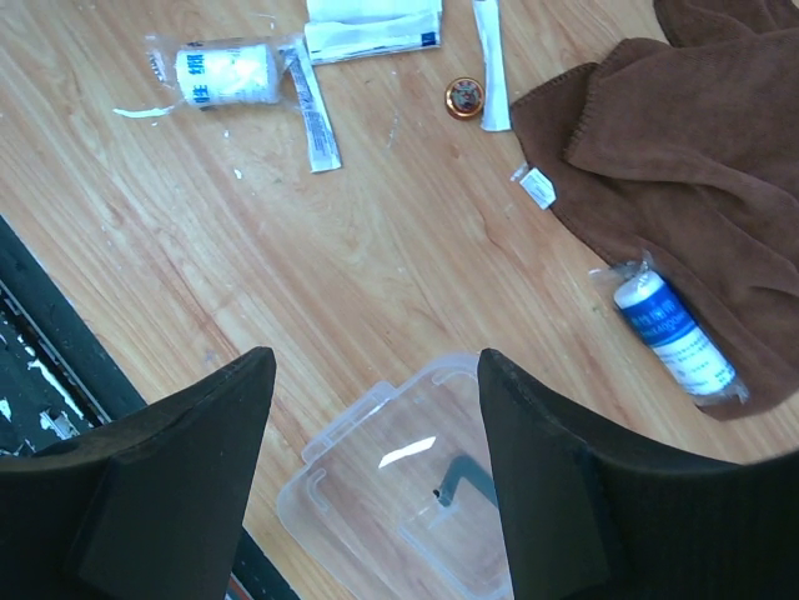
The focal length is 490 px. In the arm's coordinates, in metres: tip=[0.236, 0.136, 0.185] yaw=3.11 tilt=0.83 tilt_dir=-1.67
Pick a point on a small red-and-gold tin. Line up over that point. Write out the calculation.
Small red-and-gold tin: at (465, 99)
Going straight down, the gripper lands at: (366, 316)
Gap right in the image ≈ 0.063 m
Gap up in the image ≈ 0.140 m
Image right, in the arm's axes = (cos(yaw), sin(yaw)) = (cos(3.11), sin(3.11)) = (-1.000, 0.032)
Image up, in the arm's axes = (-sin(yaw), cos(yaw)) = (-0.032, -1.000)
Move = gap right · image right + gap up · image up = 0.063 · (-1.000, 0.032) + 0.140 · (-0.032, -1.000) = (-0.067, -0.138) m
New position = tip + move = (0.236, 0.136) + (-0.067, -0.138) = (0.169, -0.002) m
Distance to move = √((-0.067)² + (-0.138)²) = 0.153 m
Lined up before moving (within 0.02 m)? 0.153 ≥ 0.02, so no
